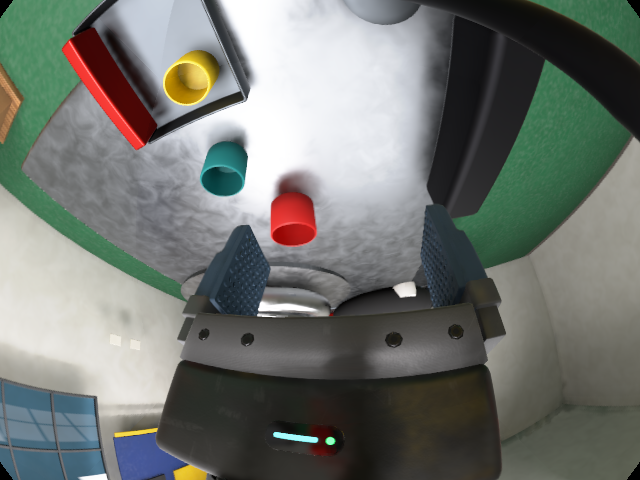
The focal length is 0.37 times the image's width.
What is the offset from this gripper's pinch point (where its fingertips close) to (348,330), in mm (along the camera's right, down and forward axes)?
(-2, 25, -69)

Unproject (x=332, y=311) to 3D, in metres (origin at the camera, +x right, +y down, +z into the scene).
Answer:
(0.162, 0.927, 2.947)

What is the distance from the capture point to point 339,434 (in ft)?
0.131

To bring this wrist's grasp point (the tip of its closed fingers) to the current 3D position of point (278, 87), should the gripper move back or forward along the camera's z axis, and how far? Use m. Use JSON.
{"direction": "forward", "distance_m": 0.187}

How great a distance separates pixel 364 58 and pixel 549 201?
3714mm

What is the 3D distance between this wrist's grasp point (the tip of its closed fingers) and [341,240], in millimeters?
655

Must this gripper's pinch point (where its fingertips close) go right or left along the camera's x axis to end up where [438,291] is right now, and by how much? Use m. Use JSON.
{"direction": "right", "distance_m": 0.044}

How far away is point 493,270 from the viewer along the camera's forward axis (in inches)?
170.96

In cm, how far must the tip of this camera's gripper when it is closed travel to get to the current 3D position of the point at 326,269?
85.7

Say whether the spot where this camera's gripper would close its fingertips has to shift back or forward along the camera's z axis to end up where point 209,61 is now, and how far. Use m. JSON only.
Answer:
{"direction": "forward", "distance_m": 0.099}

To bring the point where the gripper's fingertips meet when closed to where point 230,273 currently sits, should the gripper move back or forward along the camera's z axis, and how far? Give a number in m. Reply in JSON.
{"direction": "back", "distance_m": 0.026}

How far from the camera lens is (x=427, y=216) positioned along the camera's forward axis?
108 millimetres

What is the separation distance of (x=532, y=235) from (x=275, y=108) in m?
4.953

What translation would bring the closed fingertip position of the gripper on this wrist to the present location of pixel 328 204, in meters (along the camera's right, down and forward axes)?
(0.012, -0.093, 0.475)

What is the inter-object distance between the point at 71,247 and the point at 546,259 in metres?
8.470

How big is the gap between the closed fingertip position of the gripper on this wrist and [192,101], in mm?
308

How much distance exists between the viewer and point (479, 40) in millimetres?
176

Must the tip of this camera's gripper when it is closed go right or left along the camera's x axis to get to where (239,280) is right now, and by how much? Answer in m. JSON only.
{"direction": "left", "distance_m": 0.050}

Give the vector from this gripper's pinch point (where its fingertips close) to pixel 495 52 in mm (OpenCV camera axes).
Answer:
(210, -235, 35)

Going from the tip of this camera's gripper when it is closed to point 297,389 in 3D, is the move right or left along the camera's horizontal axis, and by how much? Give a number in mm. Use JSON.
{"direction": "left", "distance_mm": 16}
